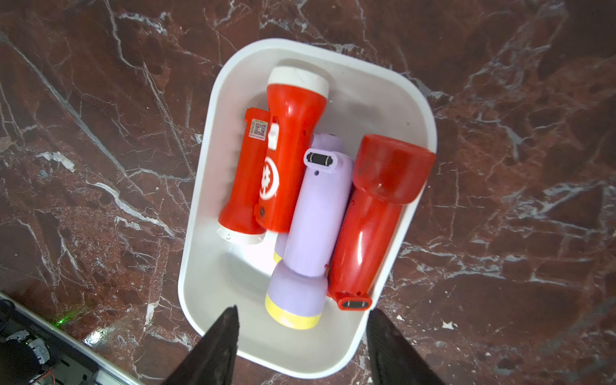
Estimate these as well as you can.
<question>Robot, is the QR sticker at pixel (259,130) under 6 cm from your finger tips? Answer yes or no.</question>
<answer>No.</answer>
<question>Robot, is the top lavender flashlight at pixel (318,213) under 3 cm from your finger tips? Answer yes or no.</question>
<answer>No.</answer>
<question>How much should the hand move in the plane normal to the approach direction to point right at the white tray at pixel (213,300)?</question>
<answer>Left 9.3 cm, down 10.7 cm.</answer>
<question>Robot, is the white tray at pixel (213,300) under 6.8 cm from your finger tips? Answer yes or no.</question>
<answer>No.</answer>
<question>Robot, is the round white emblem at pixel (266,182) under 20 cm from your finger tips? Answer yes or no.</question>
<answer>Yes.</answer>
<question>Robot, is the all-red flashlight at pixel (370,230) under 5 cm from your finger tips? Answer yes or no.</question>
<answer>No.</answer>
